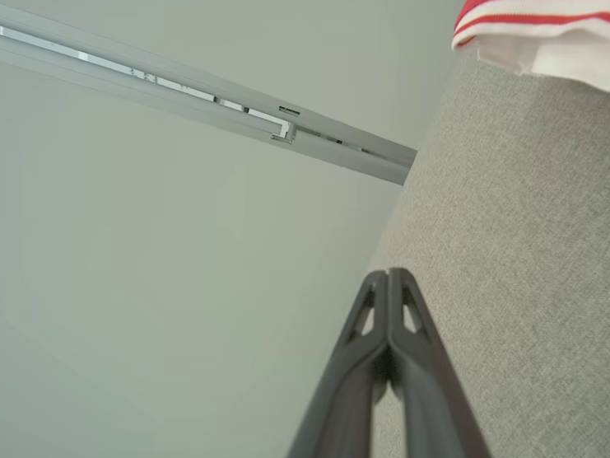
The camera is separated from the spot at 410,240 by 34.1 centimeters.
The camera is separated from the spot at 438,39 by 64.2 centimeters.
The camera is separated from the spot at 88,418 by 94.5 centimeters.
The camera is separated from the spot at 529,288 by 17.9 centimeters.
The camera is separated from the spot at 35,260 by 78.2 centimeters.
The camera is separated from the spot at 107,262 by 79.0 centimeters.
